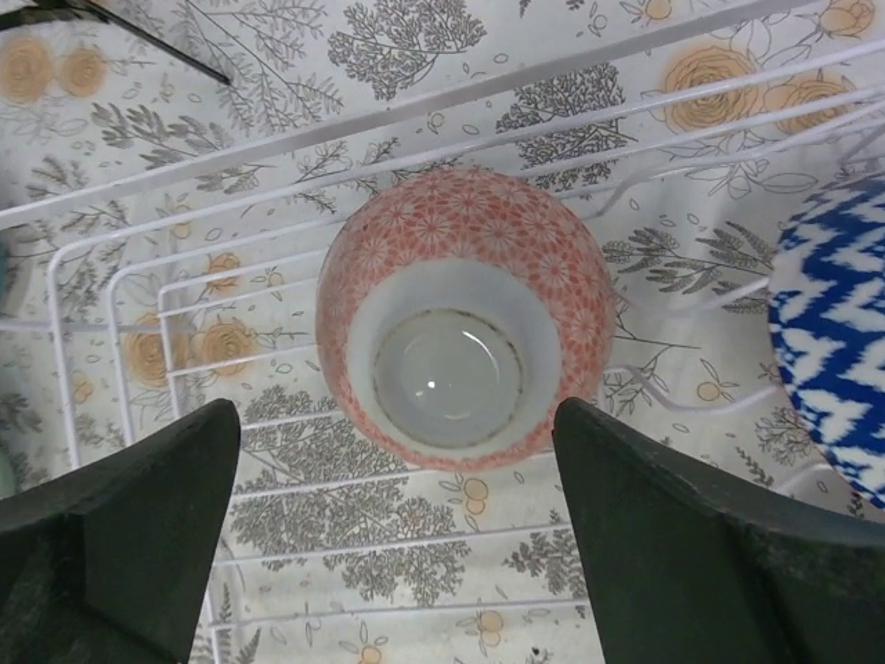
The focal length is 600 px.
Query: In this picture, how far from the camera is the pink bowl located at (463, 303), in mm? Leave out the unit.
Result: 178
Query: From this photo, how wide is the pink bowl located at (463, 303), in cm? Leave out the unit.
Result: 10.1
